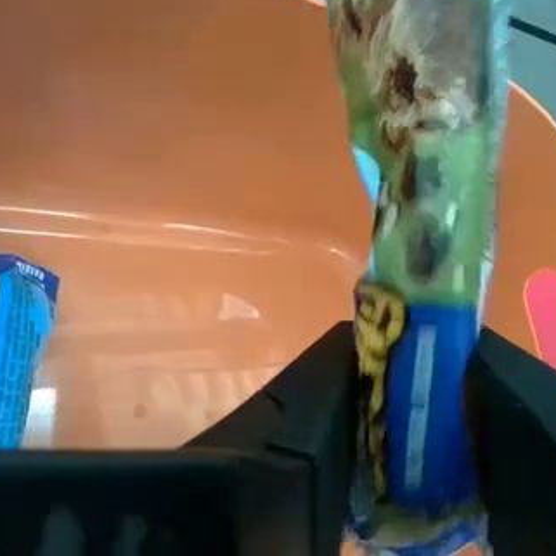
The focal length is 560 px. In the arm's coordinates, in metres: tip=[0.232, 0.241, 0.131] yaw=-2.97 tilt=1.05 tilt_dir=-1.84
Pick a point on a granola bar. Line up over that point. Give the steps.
Granola bar: pixel (416, 160)
Going straight down, the gripper lands at: (176, 454)
Error right in the image: about -0.028 m (measured in the arm's xy plane; from this camera angle, the point appears right of the landing spot)
Error up in the image: about 0.010 m
Image right, in the arm's axes = (cos(yaw), sin(yaw)) = (cos(-2.97), sin(-2.97)) = (-0.985, -0.171)
Image up, in the arm's axes = (-sin(yaw), cos(yaw)) = (0.171, -0.985)
Move = error right * image right + error up * image up = -0.028 * (-0.985, -0.171) + 0.010 * (0.171, -0.985) = (0.029, -0.005) m
New position = tip + move = (0.232, 0.241) + (0.029, -0.005) = (0.261, 0.236) m
Length of the move = sqrt(0.029^2 + (-0.005)^2) = 0.029 m
Lined up before moving (within 0.02 m)? 0.029 >= 0.02, so no
